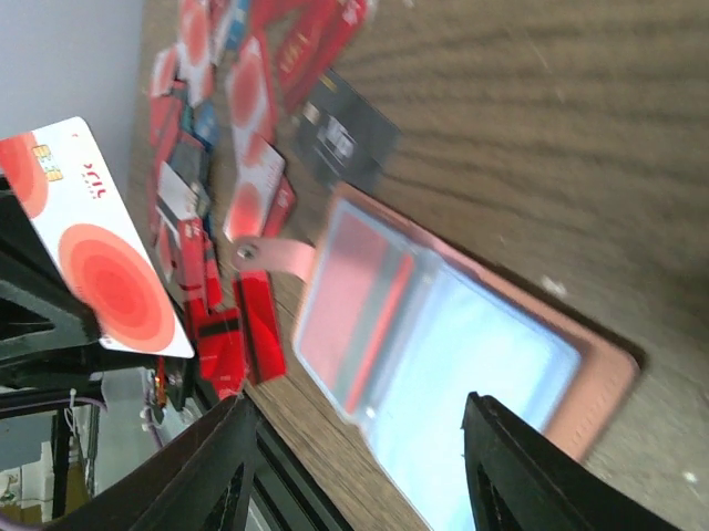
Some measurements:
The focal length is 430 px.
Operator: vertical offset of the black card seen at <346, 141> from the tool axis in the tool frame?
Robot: Up 3.4 cm.
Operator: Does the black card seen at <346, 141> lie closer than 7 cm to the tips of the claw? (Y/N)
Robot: N.
